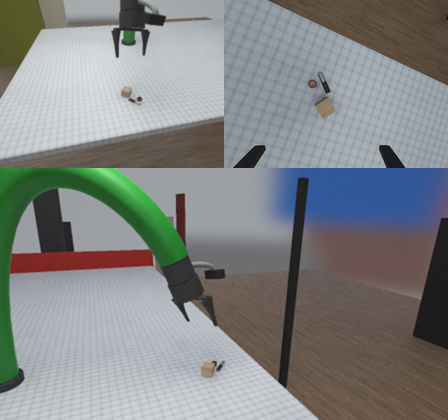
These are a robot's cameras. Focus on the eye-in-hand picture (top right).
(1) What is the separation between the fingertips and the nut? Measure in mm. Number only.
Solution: 146
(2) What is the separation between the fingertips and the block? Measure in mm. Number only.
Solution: 116
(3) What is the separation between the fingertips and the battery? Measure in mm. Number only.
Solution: 145
